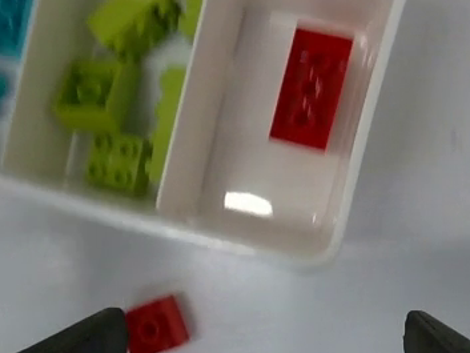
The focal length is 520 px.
In the photo, the small red lego at pixel x=155, y=325 is found to the left of the gripper.
Seen from the camera, the small red lego at pixel x=155, y=325 lies at a depth of 307 millimeters.
